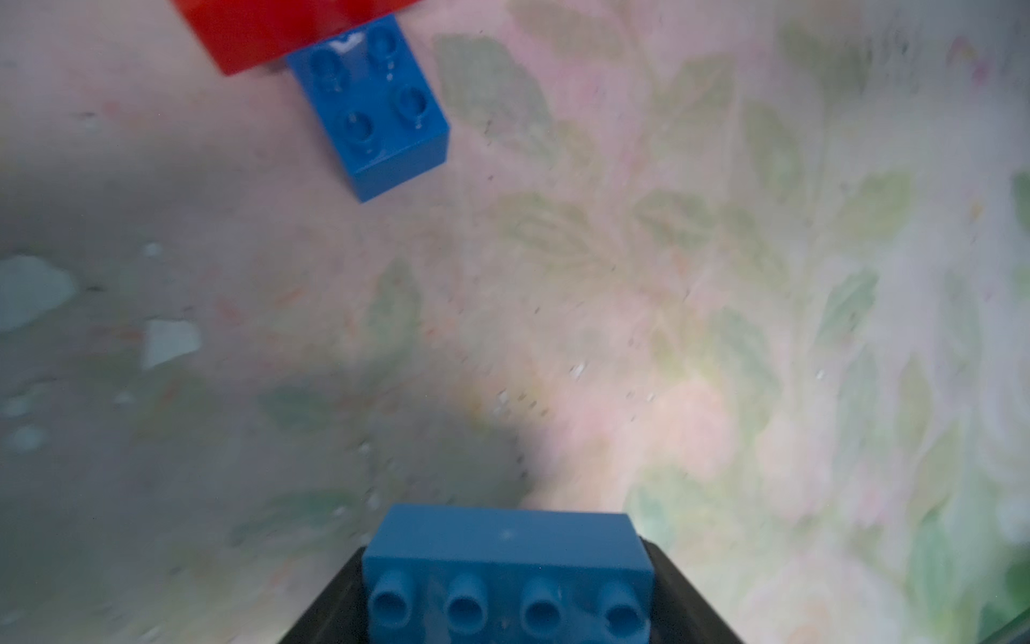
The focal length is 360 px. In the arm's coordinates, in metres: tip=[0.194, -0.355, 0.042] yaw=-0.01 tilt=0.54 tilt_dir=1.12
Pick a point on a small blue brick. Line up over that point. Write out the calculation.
Small blue brick: pixel (359, 74)
Spot straight below the gripper: (503, 549)
Gap right in the picture ≈ -0.037 m
Gap up in the picture ≈ 0.118 m
Picture right, in the arm's axes = (cos(yaw), sin(yaw)) = (cos(-0.01), sin(-0.01)) = (1.000, -0.010)
Picture up, in the arm's axes = (-sin(yaw), cos(yaw)) = (0.010, 1.000)
Move = gap right · picture right + gap up · picture up = -0.037 · (1.000, -0.010) + 0.118 · (0.010, 1.000) = (-0.036, 0.118) m
Goal = tip + move = (0.194, -0.355) + (-0.036, 0.118) = (0.158, -0.237) m
Length of the move = √((-0.036)² + 0.118²) = 0.123 m
Lined up before moving (within 0.02 m)? 0.123 ≥ 0.02, so no
